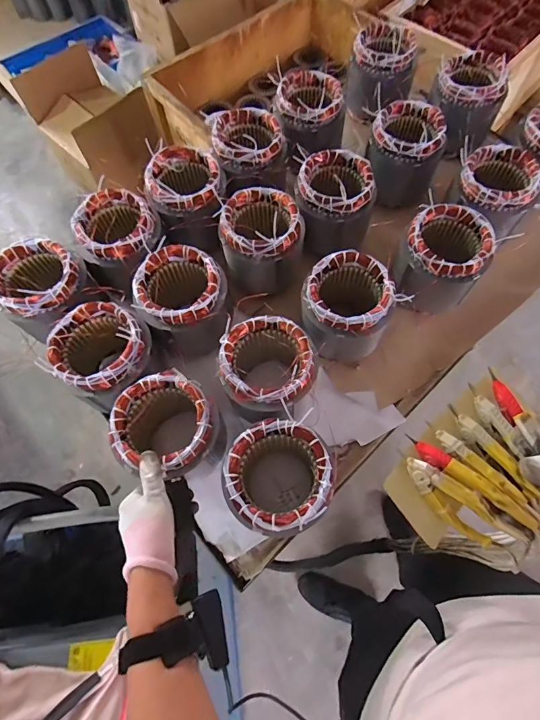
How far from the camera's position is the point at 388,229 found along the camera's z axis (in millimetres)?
819

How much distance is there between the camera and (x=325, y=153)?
0.756 m

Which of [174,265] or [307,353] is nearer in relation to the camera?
[307,353]

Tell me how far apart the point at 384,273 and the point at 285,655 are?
123.9 cm

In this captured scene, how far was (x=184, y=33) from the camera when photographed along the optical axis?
186.2 cm

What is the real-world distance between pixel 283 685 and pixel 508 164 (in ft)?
4.898

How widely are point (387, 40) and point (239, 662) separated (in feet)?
5.611

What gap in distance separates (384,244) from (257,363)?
0.399 metres

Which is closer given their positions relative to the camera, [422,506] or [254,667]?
[422,506]

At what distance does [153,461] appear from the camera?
1.605ft

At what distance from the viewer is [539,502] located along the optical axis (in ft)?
1.148

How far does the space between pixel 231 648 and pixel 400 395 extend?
0.975m

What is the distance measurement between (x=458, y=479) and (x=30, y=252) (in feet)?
2.488

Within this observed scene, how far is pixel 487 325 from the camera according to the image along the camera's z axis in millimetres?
767

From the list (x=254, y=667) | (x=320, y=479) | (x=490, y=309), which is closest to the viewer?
(x=320, y=479)

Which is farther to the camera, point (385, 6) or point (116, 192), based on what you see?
point (385, 6)

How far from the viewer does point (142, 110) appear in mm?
1575

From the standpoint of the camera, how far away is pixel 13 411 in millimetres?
1705

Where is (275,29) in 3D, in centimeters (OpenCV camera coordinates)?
(2.6, -146.7, 170.1)

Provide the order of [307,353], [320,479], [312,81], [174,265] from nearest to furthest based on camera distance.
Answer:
1. [320,479]
2. [307,353]
3. [174,265]
4. [312,81]

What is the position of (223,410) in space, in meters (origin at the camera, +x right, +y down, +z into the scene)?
(-0.084, 0.092, 0.711)

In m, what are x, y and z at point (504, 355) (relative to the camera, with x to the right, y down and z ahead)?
(1.035, -0.022, 1.667)

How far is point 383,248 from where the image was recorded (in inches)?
33.27
